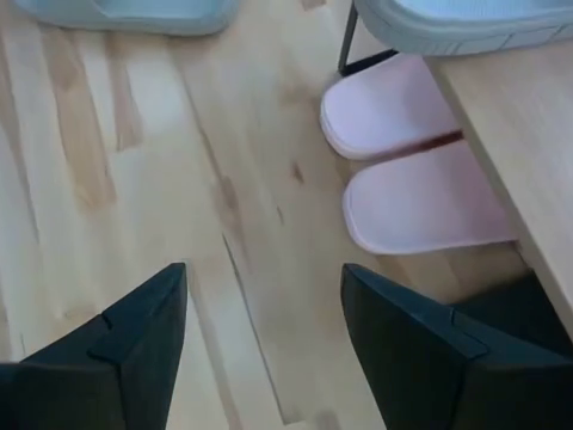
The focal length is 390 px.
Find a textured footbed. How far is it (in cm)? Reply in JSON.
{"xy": [420, 203], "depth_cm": 32.2}
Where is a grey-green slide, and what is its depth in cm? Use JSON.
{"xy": [165, 17], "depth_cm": 39.4}
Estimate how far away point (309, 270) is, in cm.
34.7
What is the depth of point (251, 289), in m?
0.350
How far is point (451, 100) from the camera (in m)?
0.217
